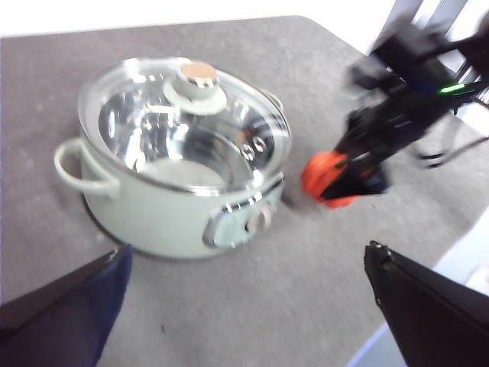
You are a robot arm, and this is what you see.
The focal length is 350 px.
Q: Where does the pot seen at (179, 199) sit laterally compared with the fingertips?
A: left 6.8 cm
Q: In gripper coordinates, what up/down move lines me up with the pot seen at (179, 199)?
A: down 5.9 cm
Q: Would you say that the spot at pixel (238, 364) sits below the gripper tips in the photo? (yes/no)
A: yes
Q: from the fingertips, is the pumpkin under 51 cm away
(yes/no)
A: yes
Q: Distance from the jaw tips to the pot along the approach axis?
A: 19.3 cm
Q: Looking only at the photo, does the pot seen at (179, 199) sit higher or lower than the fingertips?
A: higher
